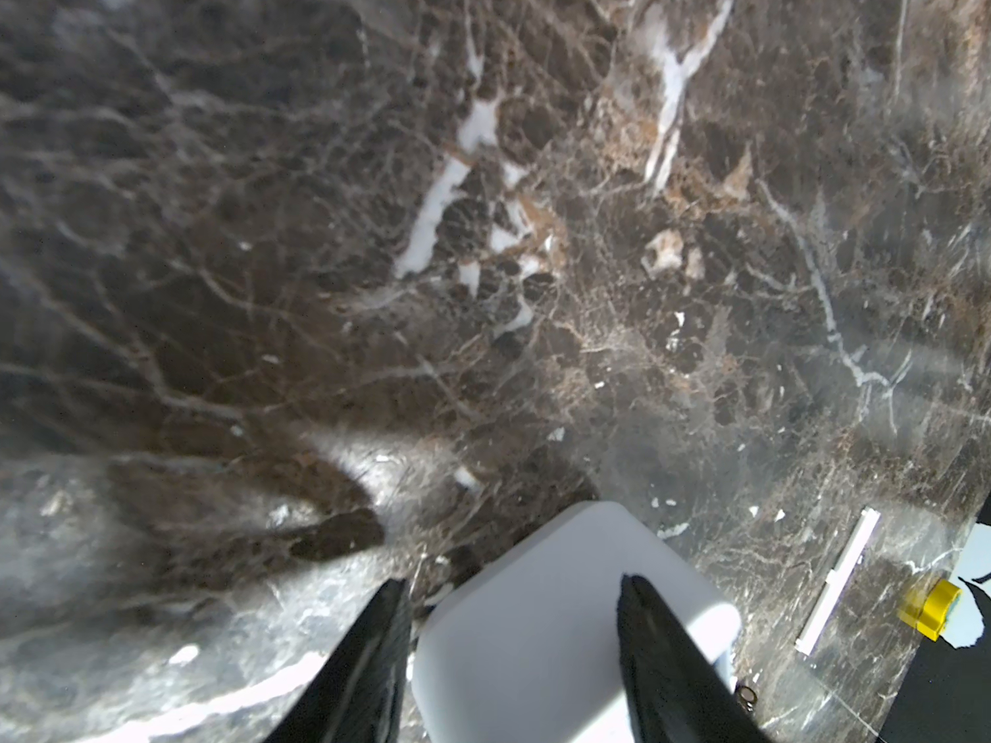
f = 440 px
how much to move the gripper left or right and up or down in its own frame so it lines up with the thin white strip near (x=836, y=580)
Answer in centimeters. right by 20.9 cm / down by 16.2 cm
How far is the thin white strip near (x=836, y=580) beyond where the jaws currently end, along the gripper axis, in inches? about 4.9 in
